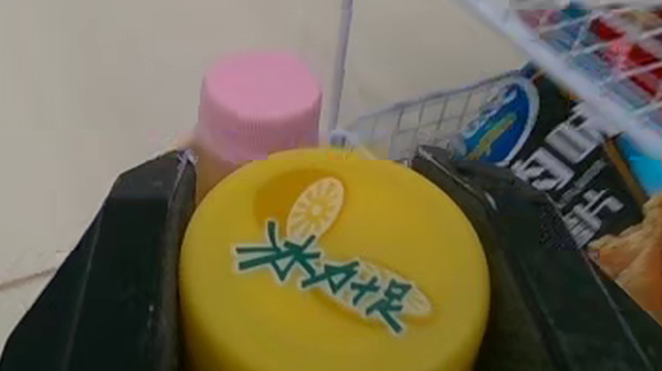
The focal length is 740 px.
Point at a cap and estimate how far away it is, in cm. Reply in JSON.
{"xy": [336, 274], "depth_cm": 7.3}
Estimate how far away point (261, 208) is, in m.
0.08
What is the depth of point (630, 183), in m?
0.23
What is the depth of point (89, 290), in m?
0.07
